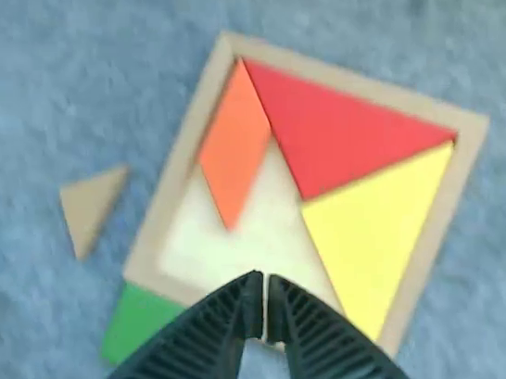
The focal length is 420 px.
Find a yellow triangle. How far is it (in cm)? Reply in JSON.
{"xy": [365, 225], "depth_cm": 17.0}
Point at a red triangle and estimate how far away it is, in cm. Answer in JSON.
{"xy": [336, 137], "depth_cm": 17.3}
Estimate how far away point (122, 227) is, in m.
0.193
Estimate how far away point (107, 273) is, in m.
0.193
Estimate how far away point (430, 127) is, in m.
0.169
